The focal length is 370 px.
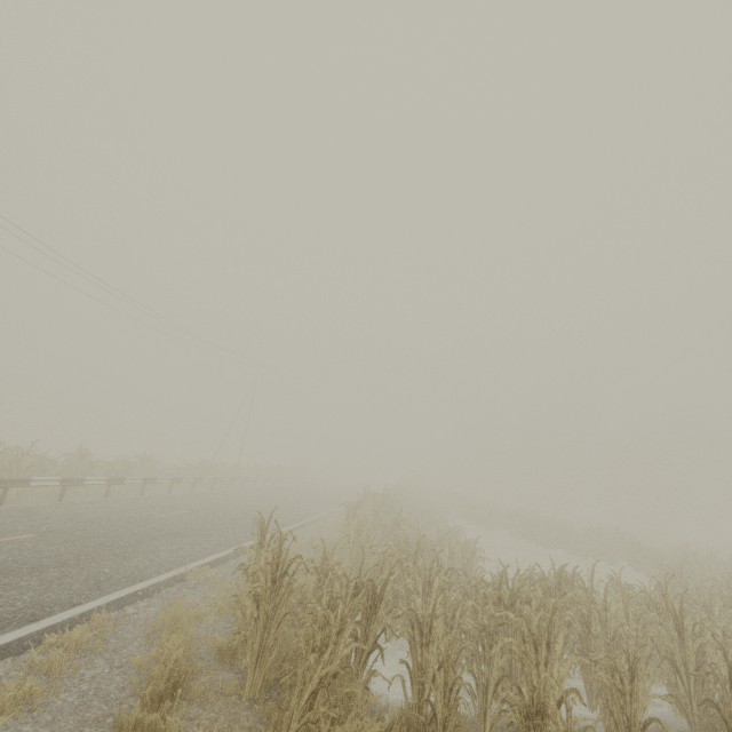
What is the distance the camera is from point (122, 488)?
17734mm

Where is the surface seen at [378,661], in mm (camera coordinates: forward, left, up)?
(6605, -217, -5336)

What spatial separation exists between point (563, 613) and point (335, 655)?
397cm

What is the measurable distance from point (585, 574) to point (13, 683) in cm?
2267

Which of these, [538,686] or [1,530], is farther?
[1,530]

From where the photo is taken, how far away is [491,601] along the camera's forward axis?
608 cm

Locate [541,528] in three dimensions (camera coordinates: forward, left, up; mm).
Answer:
(22875, -10973, -10187)

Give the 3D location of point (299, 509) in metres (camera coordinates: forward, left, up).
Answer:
(19.41, 3.55, -7.61)

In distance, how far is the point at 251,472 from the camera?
32.3 m

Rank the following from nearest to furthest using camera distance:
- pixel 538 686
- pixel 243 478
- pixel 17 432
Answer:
1. pixel 538 686
2. pixel 243 478
3. pixel 17 432

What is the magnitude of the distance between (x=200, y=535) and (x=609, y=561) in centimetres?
2106

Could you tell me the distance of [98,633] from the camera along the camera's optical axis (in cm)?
535

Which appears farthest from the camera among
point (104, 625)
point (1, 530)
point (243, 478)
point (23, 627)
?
point (243, 478)

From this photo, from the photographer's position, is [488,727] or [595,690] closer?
[488,727]

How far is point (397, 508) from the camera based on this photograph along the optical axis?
1941cm

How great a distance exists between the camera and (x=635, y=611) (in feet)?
24.5

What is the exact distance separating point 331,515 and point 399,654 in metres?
13.3

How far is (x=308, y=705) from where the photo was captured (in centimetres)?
410

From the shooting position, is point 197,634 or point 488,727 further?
point 197,634

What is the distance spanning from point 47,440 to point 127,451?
35.8 feet

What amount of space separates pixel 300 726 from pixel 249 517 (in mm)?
11905
